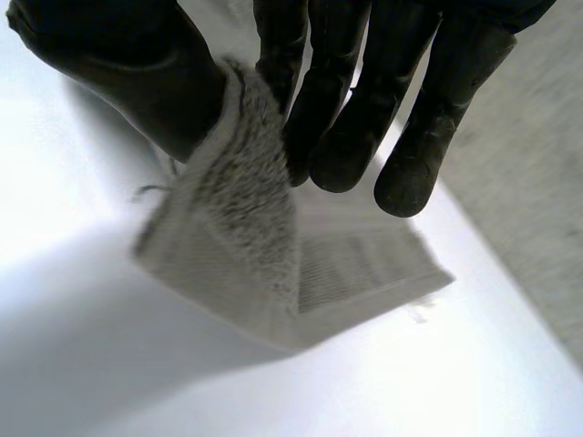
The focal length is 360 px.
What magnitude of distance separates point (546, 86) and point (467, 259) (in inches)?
10.48

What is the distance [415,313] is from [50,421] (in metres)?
0.279

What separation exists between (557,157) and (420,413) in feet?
1.435

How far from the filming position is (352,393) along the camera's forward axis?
8.93 inches

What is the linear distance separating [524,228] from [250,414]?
0.530 metres

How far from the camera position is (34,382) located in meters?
0.135

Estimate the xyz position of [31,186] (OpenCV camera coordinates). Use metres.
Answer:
(-0.127, -0.015, 0.176)

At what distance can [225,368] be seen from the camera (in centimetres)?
18.5

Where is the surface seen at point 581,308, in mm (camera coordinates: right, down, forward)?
(426, 135, 516)

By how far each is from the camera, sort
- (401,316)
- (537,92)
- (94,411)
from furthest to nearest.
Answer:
(537,92), (401,316), (94,411)

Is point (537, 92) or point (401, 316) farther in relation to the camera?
point (537, 92)

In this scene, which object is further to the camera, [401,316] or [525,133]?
[525,133]

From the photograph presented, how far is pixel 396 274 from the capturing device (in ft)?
1.121

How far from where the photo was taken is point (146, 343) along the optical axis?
0.167 metres

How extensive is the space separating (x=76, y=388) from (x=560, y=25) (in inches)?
25.31

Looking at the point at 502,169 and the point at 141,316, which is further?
the point at 502,169

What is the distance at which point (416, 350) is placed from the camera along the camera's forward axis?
291mm

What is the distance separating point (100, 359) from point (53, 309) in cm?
2.9

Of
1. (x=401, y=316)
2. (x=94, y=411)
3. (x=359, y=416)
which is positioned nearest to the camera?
(x=94, y=411)

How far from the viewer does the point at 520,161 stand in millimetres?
529

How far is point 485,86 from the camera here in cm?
54.0

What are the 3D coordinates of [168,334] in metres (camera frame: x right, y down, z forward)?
(-0.059, 0.059, 0.176)

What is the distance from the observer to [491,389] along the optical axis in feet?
1.108
